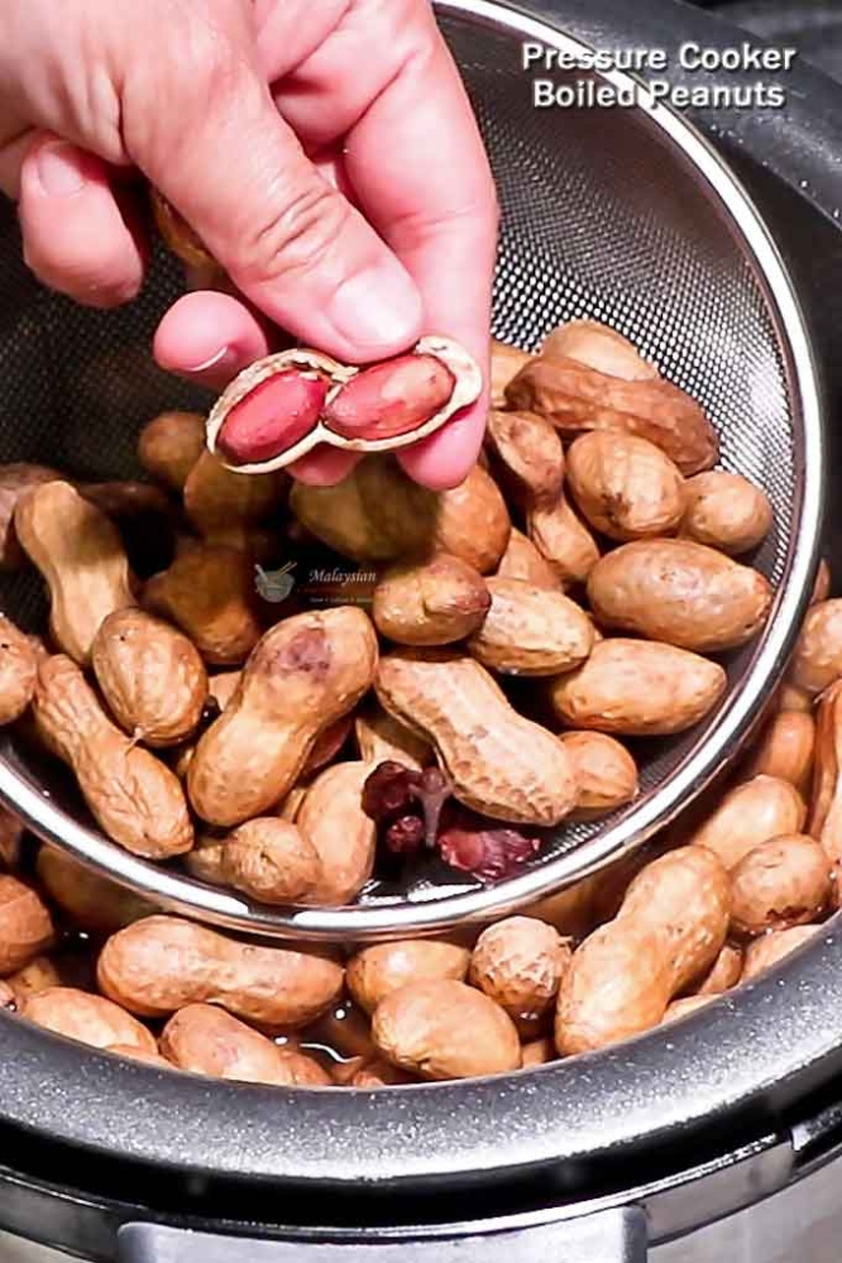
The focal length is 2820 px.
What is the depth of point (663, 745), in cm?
51.0
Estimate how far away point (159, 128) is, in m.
0.419
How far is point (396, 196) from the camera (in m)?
0.487
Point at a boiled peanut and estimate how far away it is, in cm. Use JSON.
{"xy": [214, 975], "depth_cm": 47.0}
